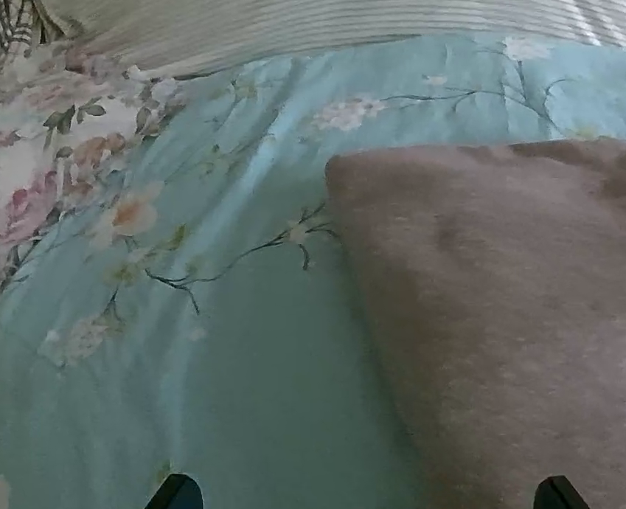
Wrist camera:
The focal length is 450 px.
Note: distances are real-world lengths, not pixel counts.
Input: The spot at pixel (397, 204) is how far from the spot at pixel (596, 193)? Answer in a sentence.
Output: My estimate is 13 centimetres.
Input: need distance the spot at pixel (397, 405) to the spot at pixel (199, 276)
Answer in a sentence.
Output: It's about 20 centimetres.
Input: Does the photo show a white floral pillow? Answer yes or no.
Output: yes
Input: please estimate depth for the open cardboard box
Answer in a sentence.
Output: I don't see the open cardboard box anywhere in the frame.
